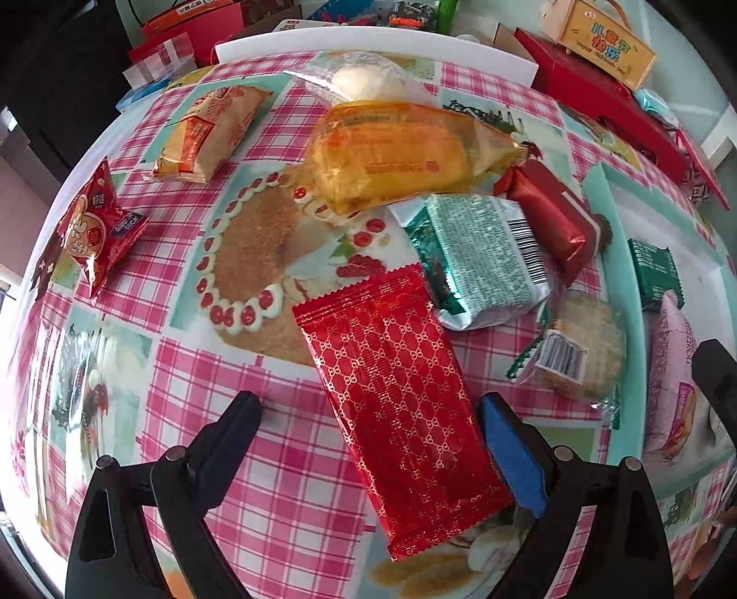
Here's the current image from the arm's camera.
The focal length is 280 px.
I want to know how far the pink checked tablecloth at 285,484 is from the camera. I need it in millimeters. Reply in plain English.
The range from the camera to the pink checked tablecloth at 285,484 is 104 millimeters.

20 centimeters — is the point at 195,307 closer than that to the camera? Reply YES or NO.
YES

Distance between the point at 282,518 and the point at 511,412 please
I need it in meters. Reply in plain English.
The straight-line distance between the point at 282,518 and the point at 511,412 is 0.106 meters.

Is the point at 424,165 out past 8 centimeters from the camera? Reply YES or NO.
YES

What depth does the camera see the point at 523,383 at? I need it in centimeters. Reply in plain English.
The point at 523,383 appears at a camera distance of 11.8 centimeters.

